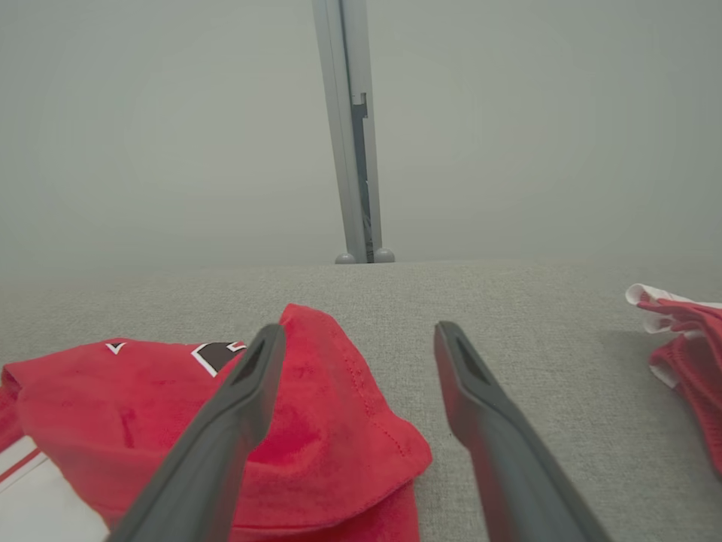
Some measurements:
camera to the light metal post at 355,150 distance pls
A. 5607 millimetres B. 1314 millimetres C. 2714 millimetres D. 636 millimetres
D
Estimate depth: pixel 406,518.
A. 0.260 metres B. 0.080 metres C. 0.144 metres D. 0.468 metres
C
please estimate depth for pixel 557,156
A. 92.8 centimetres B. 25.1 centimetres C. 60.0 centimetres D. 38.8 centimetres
C
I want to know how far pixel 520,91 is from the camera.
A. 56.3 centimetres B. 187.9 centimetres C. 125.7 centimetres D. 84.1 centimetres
A
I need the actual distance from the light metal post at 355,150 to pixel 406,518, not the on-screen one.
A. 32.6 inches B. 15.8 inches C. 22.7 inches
C
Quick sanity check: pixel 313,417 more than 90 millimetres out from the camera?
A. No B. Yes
B
